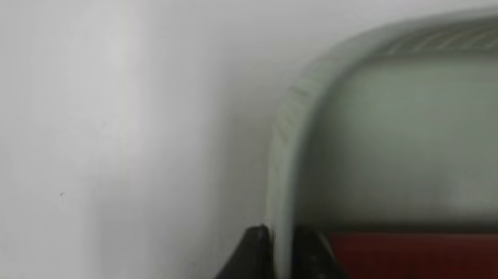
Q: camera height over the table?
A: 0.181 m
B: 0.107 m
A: A
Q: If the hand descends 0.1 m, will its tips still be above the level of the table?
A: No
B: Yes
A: A
